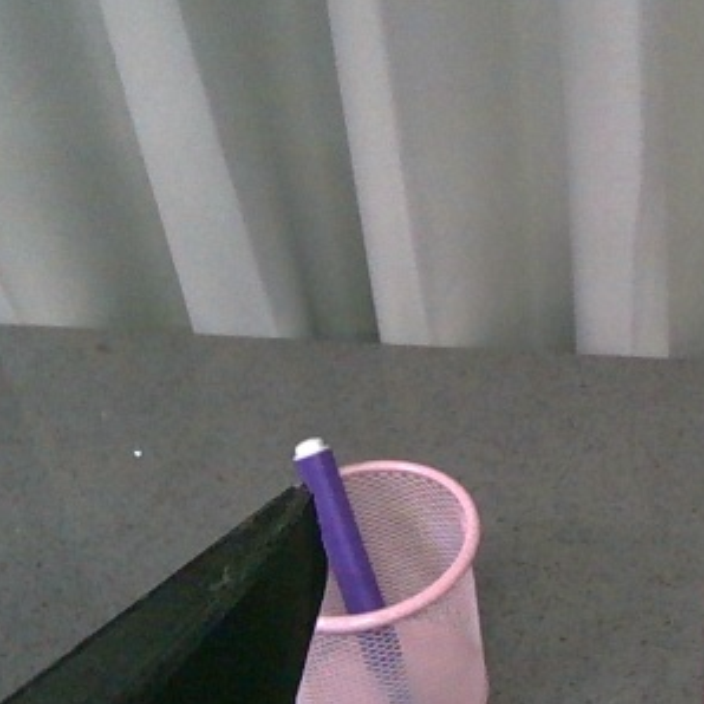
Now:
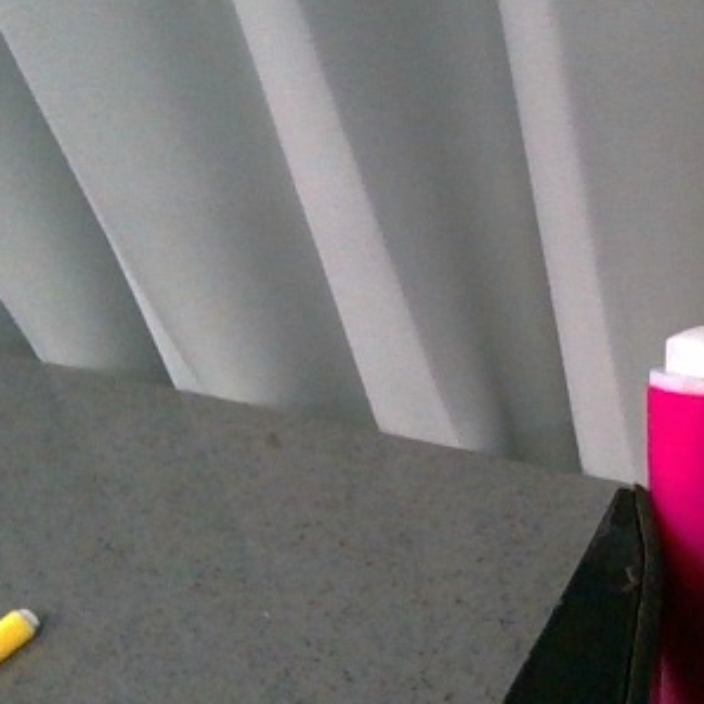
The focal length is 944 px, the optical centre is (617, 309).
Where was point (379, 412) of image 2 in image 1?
[197, 318]
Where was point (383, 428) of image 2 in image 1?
[203, 331]
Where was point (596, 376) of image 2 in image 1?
[397, 254]
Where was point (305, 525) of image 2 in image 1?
[153, 397]
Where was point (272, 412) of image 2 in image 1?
[94, 330]
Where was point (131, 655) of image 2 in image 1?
[16, 494]
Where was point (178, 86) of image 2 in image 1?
[21, 33]
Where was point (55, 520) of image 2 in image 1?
out of view
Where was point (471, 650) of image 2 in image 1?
hidden
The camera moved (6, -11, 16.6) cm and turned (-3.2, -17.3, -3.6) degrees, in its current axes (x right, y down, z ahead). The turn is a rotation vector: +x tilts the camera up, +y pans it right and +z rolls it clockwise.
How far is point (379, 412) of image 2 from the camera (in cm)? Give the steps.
Same point in image 1: (197, 318)
Lens distortion: small
With the camera's turn undone = (197, 318) rotated by (3.2, 17.3, 3.6) degrees = (508, 251)
Shift in y = 251 − 412 = -161 px
Pixels from centre = 251 − 309 = -58 px
Depth = (focal length × move down − pixels from centre × move ahead) / shift = (944 × (-11) − (-58) × 16.6) / (-161) = (-10384 − (-962.8)) / (-161) = -9421.2 / (-161) = 58.5 cm
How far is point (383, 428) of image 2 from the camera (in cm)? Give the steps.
Same point in image 1: (203, 331)
Lens distortion: small
With the camera's turn undone = (203, 331) rotated by (3.2, 17.3, 3.6) degrees = (512, 263)
Shift in y = 263 − 428 = -165 px
Pixels from centre = 263 − 309 = -46 px
Depth = (focal length × move down − pixels from centre × move ahead) / shift = (944 × (-11) − (-46) × 16.6) / (-165) = (-10384 − (-763.6)) / (-165) = -9620.4 / (-165) = 58.3 cm
